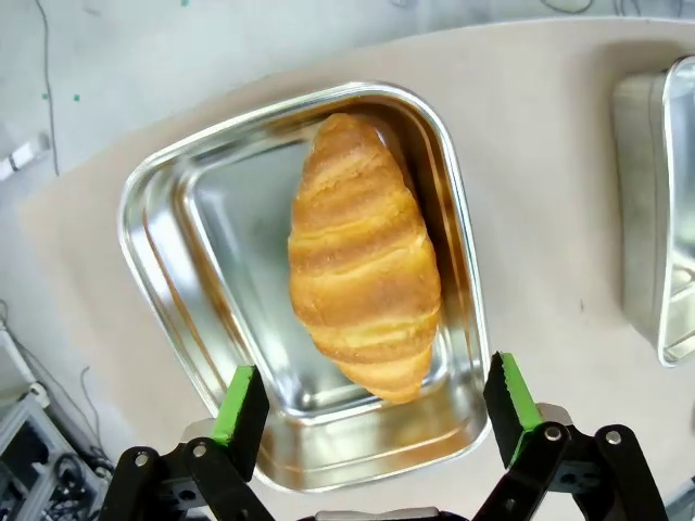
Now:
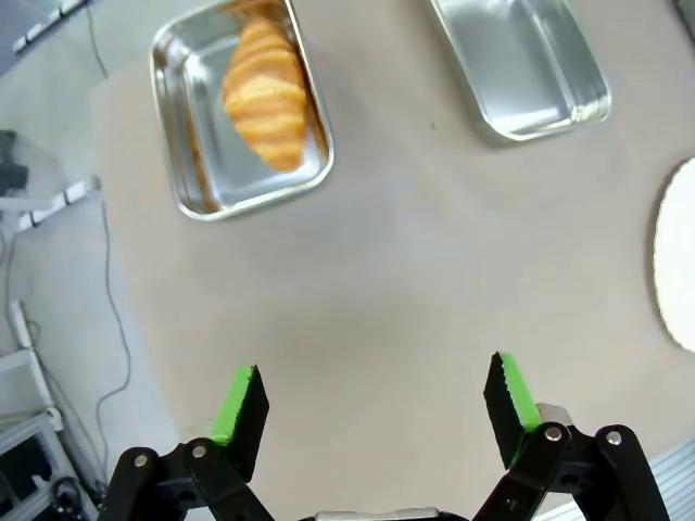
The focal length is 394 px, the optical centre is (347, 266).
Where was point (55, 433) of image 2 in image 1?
[43, 410]
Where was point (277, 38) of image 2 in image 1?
[404, 201]
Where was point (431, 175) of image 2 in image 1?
[561, 360]
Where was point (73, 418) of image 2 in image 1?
[57, 389]
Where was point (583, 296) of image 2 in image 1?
[646, 427]
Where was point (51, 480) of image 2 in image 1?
[50, 461]
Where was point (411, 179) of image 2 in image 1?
[539, 368]
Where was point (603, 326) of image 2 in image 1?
[651, 442]
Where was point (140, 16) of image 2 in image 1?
out of view
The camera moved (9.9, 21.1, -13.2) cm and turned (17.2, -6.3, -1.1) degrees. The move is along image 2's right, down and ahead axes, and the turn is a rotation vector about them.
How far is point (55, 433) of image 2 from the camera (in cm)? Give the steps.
Same point in image 1: (43, 410)
Lens distortion: too large to triangulate
Estimated depth ≈ 127.1 cm
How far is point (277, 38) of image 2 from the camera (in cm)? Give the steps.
Same point in image 1: (404, 201)
Lens distortion: too large to triangulate
Estimated depth ≈ 28.6 cm
